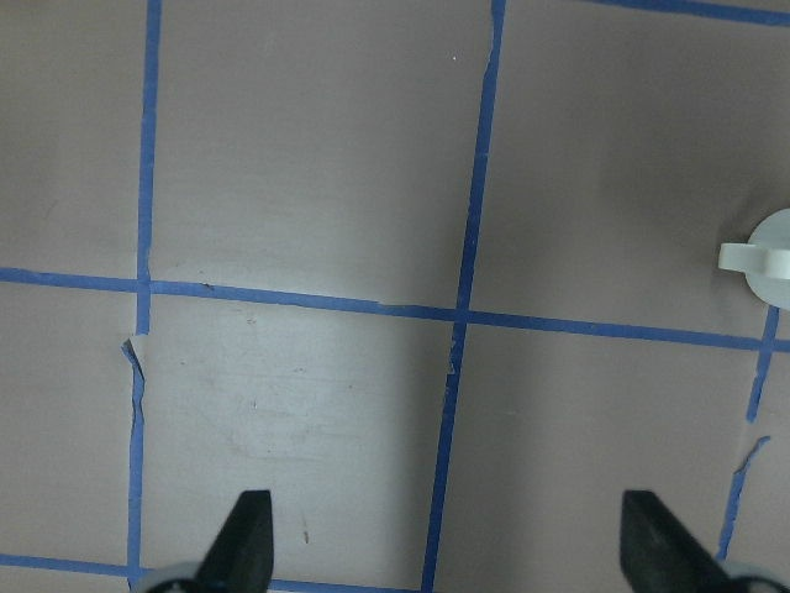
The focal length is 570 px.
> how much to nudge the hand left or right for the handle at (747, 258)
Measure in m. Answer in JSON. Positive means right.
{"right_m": 0.217}
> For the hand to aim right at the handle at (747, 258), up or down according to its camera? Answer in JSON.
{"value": "up"}
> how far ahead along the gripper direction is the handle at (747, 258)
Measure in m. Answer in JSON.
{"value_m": 0.228}
